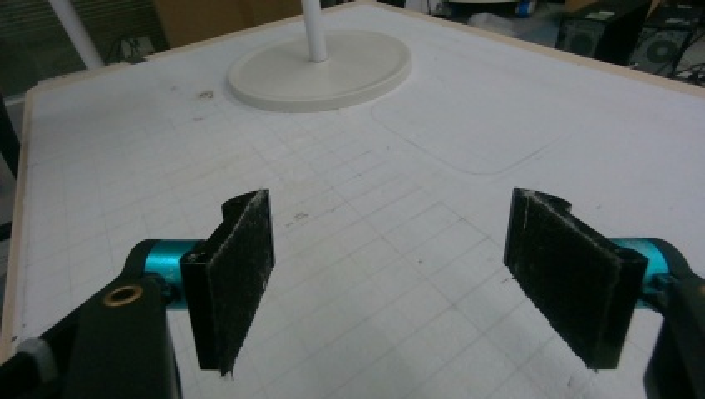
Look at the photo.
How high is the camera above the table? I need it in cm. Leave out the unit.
16.1
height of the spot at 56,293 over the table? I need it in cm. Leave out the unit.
0.0
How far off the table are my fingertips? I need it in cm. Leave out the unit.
8.2
